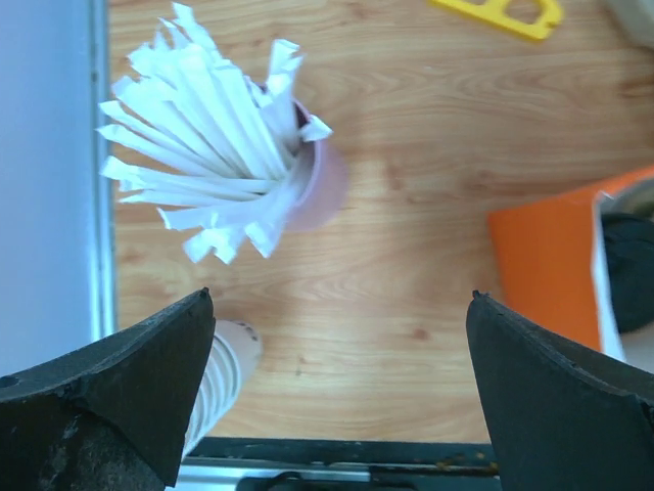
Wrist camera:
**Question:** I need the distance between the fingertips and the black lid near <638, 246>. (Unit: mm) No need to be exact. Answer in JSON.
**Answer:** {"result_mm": 267}

